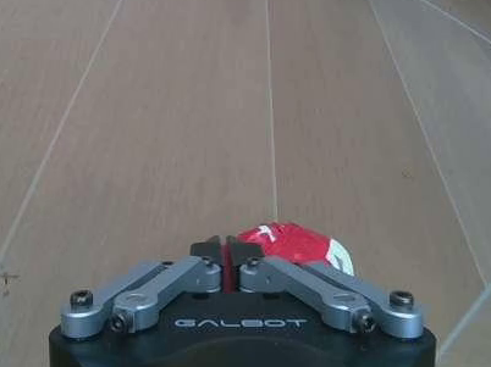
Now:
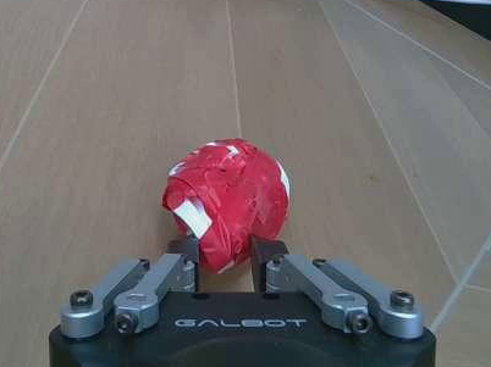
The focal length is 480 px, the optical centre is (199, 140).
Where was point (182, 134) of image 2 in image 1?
[215, 131]
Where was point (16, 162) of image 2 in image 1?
[57, 162]
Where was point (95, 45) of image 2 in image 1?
[133, 40]
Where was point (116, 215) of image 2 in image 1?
[149, 214]
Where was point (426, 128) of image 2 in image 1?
[468, 121]
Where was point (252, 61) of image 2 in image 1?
[288, 52]
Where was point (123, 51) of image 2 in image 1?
[160, 45]
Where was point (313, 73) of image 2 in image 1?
[351, 63]
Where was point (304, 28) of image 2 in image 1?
[345, 14]
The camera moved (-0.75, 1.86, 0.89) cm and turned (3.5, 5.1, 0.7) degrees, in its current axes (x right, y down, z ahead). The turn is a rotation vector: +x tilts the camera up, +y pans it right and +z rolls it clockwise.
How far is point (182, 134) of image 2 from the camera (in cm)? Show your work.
Match in image 1: (215, 131)
Lens distortion: small
With the camera's turn undone = (215, 131) rotated by (-3.5, -5.1, -0.7) degrees = (172, 160)
Shift in y = 160 - 134 = 26 px
Pixels from centre = 160 - 140 = 20 px
Depth = (focal length × move down - pixels from centre × move ahead) / shift = (480 × 1.86 - 20 × 0.89) / 26 = (892.8 - 17.8) / 26 = 875 / 26 = 33.7 cm
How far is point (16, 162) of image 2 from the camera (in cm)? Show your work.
Match in image 1: (57, 162)
Lens distortion: small
With the camera's turn undone = (57, 162) rotated by (-3.5, -5.1, -0.7) degrees = (9, 195)
Shift in y = 195 - 162 = 33 px
Pixels from centre = 195 - 140 = 55 px
Depth = (focal length × move down - pixels from centre × move ahead) / shift = (480 × 1.86 - 55 × 0.89) / 33 = (892.8 - 48.95) / 33 = 843.85 / 33 = 25.6 cm
